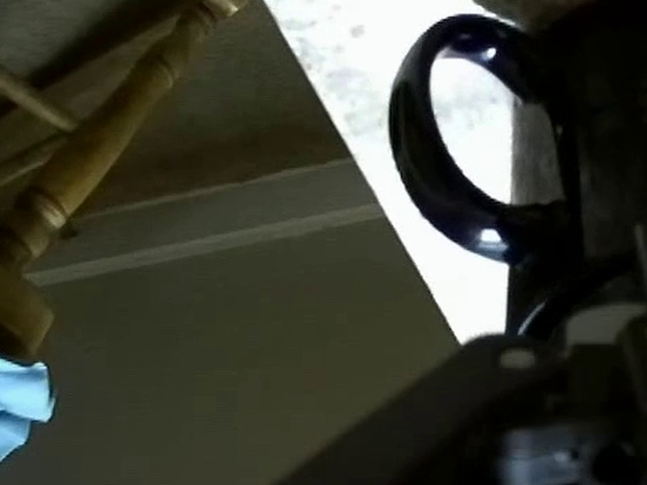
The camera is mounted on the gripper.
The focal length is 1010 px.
1. The spot at (x=133, y=456) — depth (inches)?
approximately 38.1 inches
2. What's the depth of the spot at (x=127, y=360) in this frame (inches)?
approximately 41.8 inches
3. Need to know if the spot at (x=624, y=128) is further from the camera than the spot at (x=70, y=72). Write 1 for yes and 0 for no.
0
4. the depth at the spot at (x=274, y=165) (inches)?
approximately 45.0 inches
5. How far apart are the spot at (x=98, y=429) and the spot at (x=133, y=456) in real space, point to point (inches)?
approximately 2.4 inches
